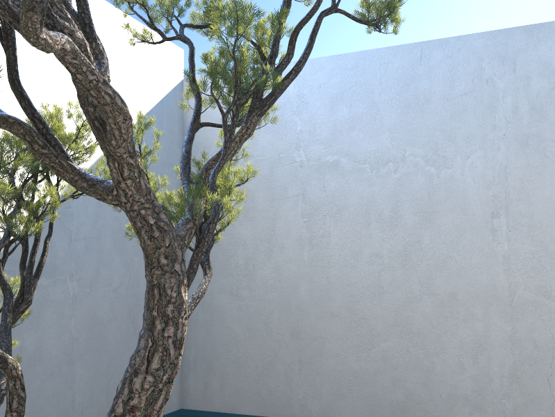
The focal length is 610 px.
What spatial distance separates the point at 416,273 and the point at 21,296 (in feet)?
9.15

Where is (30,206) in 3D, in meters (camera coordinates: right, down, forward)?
(-0.99, -0.01, 2.46)

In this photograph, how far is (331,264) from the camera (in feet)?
15.0

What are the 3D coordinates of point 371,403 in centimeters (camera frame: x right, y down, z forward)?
(68, 139, 435)

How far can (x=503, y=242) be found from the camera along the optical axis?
4111 millimetres

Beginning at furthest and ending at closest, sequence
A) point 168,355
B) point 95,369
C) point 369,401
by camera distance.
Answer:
point 369,401 → point 95,369 → point 168,355

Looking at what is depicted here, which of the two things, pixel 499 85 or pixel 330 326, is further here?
pixel 330 326

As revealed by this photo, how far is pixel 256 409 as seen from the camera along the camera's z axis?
4689 mm

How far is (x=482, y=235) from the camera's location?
13.7 ft

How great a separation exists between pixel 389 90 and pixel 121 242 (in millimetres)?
2232

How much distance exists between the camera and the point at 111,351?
419cm

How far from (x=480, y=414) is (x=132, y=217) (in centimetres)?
316

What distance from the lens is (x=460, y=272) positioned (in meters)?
4.20

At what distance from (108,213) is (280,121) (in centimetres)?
151

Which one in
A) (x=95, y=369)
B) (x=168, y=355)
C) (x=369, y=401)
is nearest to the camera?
(x=168, y=355)

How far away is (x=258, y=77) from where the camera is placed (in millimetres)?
2017

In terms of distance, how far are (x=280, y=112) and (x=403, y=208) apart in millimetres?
1251

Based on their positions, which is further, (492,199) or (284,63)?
(492,199)

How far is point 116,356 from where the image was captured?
4.24 m

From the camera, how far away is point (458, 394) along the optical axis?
4.12m

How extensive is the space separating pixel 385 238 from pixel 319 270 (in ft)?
1.81

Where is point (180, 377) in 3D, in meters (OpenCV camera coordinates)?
(-0.79, 1.38, 4.96)

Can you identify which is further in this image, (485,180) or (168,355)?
(485,180)
